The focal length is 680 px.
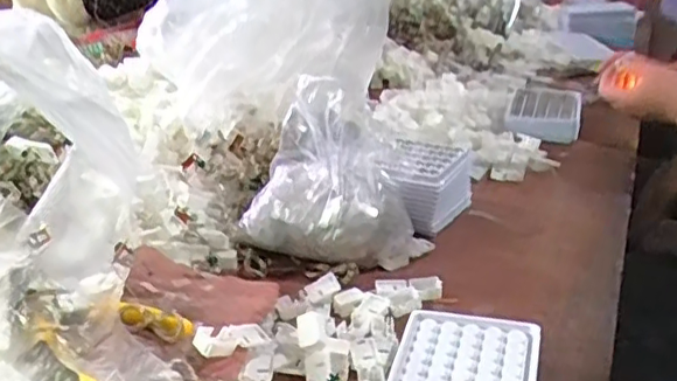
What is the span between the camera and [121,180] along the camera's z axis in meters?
0.487

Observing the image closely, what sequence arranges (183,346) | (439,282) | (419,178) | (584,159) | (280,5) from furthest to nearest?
1. (584,159)
2. (280,5)
3. (419,178)
4. (439,282)
5. (183,346)

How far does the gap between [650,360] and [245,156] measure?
58.3cm

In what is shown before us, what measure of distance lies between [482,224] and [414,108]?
0.263m

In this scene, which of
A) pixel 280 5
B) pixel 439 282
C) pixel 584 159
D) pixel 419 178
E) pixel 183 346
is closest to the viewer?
pixel 183 346

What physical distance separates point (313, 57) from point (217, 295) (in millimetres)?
404

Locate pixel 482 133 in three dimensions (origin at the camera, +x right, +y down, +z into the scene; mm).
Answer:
(182, -71, 862)

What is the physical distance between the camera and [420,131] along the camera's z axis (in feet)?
2.785

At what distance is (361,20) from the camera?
834mm

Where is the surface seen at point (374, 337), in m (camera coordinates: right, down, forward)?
(0.027, 0.112, 0.523)

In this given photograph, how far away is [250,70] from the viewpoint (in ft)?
2.701

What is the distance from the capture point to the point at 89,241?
1.724ft

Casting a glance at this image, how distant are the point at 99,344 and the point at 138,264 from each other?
120mm

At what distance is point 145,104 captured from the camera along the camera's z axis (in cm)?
85.7

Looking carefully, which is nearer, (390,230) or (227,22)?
(390,230)

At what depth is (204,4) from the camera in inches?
31.90

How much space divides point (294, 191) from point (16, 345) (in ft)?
0.867

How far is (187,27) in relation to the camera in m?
0.820

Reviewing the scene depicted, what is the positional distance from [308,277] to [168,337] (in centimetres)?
18.3

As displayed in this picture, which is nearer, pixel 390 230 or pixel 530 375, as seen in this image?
pixel 530 375

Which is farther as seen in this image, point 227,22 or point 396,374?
point 227,22

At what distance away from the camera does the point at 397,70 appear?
109.4 centimetres

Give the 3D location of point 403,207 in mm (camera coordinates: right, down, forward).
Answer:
(61, 16, 641)
